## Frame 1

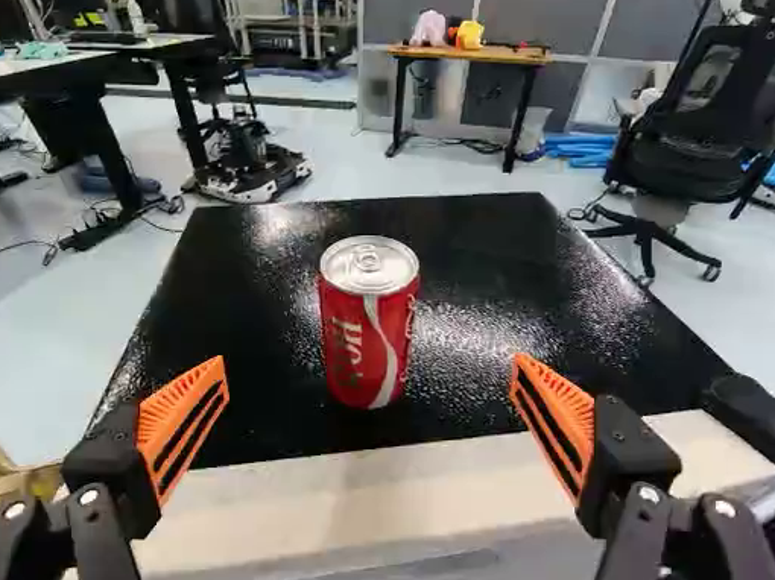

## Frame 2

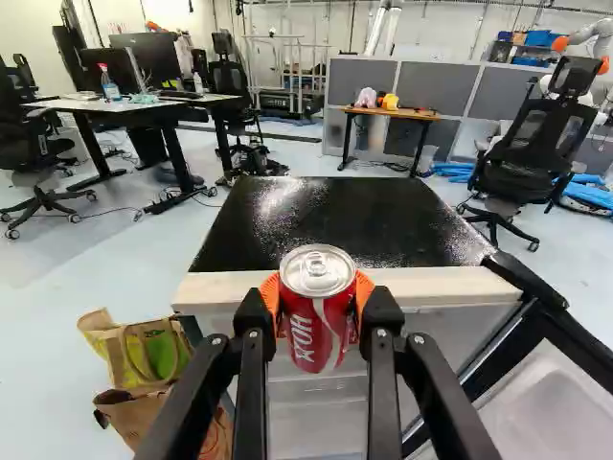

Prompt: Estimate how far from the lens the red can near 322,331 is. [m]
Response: The range from the camera to the red can near 322,331 is 0.17 meters.

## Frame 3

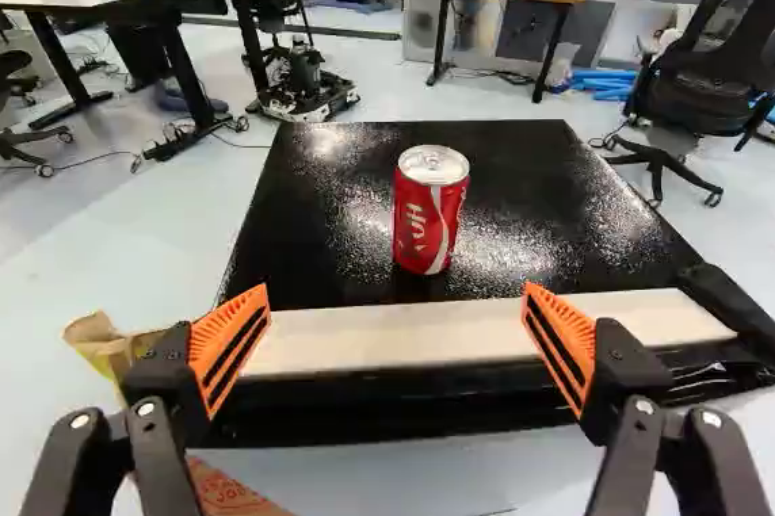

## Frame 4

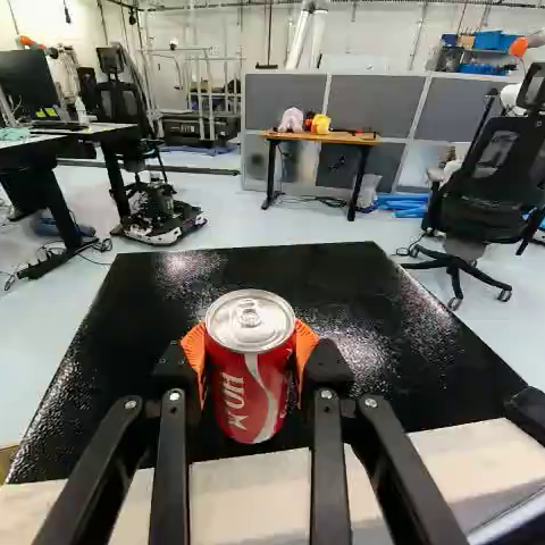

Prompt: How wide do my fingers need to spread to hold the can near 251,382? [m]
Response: The real width of the can near 251,382 is roughly 0.05 meters.

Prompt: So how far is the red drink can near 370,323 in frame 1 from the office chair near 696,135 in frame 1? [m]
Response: Between the red drink can near 370,323 in frame 1 and the office chair near 696,135 in frame 1, the distance is 1.84 meters.

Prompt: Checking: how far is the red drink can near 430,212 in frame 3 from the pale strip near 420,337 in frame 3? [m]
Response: A straight line from the red drink can near 430,212 in frame 3 to the pale strip near 420,337 in frame 3 would be 0.10 meters long.

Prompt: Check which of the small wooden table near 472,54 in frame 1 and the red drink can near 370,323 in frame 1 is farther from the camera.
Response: Given the small wooden table near 472,54 in frame 1 and the red drink can near 370,323 in frame 1, the farther one from the lens is the small wooden table.

